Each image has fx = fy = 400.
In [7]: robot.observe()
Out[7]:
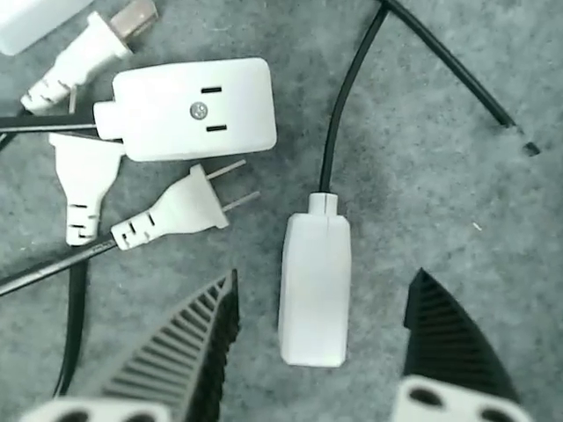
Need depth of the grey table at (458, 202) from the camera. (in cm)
~16.5 cm
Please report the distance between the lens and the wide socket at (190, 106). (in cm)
~13.1 cm
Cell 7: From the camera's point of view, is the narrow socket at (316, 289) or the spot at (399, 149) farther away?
the spot at (399, 149)
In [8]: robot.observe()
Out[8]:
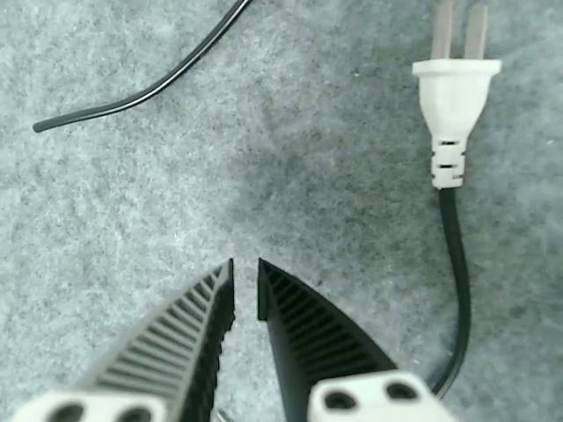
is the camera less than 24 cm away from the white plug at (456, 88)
yes
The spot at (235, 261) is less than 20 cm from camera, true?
yes
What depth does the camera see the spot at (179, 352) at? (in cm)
~8.3 cm
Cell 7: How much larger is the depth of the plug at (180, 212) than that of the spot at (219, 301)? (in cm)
~3.4 cm
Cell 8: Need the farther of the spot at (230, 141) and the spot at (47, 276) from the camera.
the spot at (47, 276)
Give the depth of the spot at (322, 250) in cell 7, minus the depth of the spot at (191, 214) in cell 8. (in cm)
-2.5 cm
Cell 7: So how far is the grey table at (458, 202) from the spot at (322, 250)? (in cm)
~6.9 cm
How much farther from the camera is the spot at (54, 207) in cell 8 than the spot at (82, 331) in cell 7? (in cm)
3.5 cm
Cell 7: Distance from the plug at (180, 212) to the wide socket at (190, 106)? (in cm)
~3.6 cm
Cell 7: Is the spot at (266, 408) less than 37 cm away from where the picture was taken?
yes
